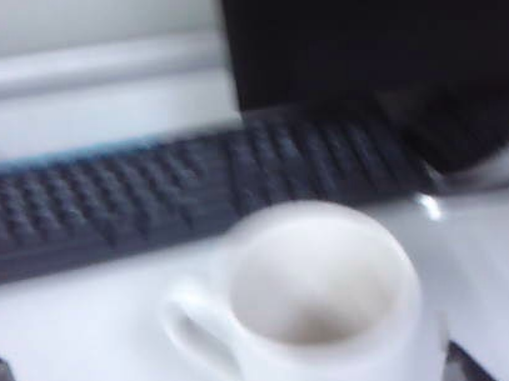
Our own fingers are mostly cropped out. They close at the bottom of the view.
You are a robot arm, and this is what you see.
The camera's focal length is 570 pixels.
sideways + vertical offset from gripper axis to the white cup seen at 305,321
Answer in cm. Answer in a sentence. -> The alignment correction needed for the white cup seen at 305,321 in the tool frame is 2 cm right and 15 cm down.
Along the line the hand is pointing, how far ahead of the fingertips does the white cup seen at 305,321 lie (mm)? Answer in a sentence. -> The along-axis distance from the fingertips to the white cup seen at 305,321 works out to 157 mm.
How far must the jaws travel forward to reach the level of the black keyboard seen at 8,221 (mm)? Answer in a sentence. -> Moving straight along its axis, the tool tip reaches the level of the black keyboard seen at 8,221 after 286 mm.
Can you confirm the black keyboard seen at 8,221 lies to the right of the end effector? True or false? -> False.
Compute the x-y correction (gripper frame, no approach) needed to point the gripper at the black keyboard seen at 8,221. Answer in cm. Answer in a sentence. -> In the gripper's own frame, pointing the fingers straight at the black keyboard seen at 8,221 calls for a shift of 20 cm left and 19 cm down.
